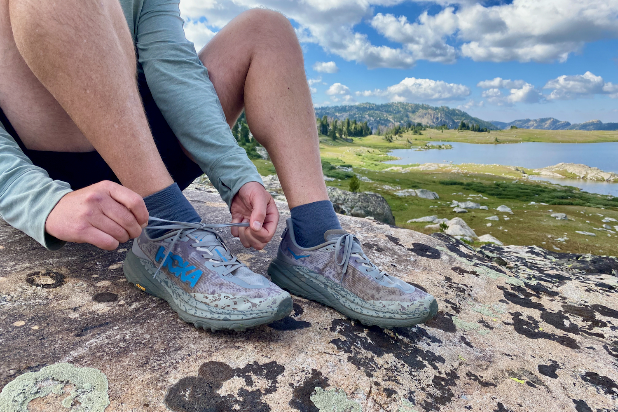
1. Do you know how wide the gray trail running shoe at (348, 282) is? I need it in meters.
0.118 m
2. Do you know how wide the camouflage shoe upper at (351, 270) is? I need it in meters.
0.082 m
3. What is the length of the gray trail running shoe at (348, 282) at its widest or tallest, whichever is longer? I need it in meters.
0.279 m
